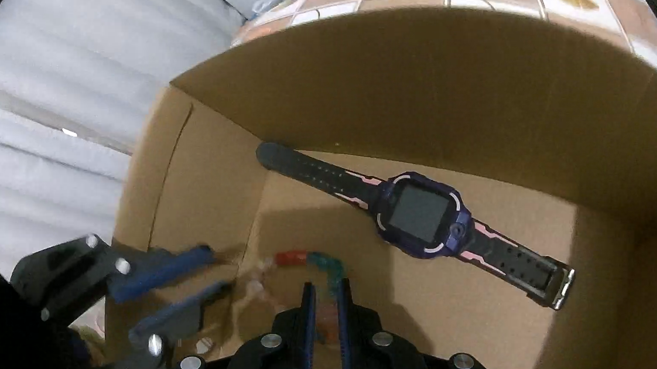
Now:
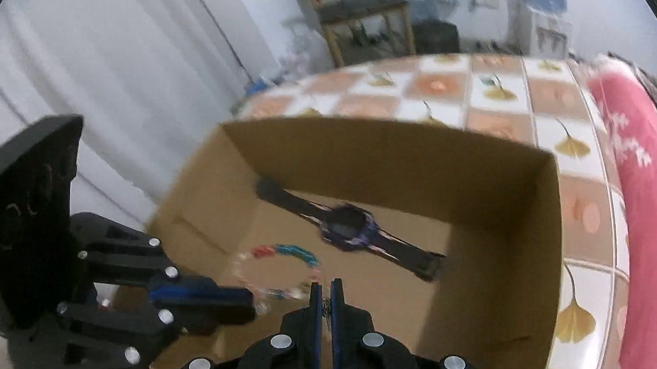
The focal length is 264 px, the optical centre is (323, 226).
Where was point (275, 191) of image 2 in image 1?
[289, 156]
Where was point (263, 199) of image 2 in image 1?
[272, 170]
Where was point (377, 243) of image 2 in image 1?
[471, 245]
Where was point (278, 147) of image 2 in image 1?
[271, 96]
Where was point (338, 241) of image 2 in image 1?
[405, 244]
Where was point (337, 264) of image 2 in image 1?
[406, 279]
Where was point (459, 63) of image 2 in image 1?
out of view
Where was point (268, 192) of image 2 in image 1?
[277, 159]
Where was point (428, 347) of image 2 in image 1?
out of view
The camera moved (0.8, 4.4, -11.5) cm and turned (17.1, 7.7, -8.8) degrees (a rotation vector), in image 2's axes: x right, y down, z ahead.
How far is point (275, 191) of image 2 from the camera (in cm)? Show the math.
Same point in image 1: (289, 156)
Lens distortion: small
Without the rotation = (289, 156) rotated by (-17.1, -7.7, 8.8) degrees = (259, 228)
Shift in y = 228 - 191 = 37 px
Pixels from centre = 228 - 226 = 2 px
Depth = (focal length * move down - pixels from centre * move ahead) / shift = (264 * 4.4 - 2 * (-11.5)) / 37 = (1161.6 - (-23)) / 37 = 1184.6 / 37 = 32.0 cm
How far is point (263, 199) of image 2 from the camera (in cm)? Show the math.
Same point in image 1: (272, 170)
Lens distortion: small
Without the rotation = (272, 170) rotated by (-17.1, -7.7, 8.8) degrees = (239, 239)
Shift in y = 239 - 199 = 40 px
Pixels from centre = 239 - 226 = 13 px
Depth = (focal length * move down - pixels from centre * move ahead) / shift = (264 * 4.4 - 13 * (-11.5)) / 40 = (1161.6 - (-149.5)) / 40 = 1311.1 / 40 = 32.8 cm
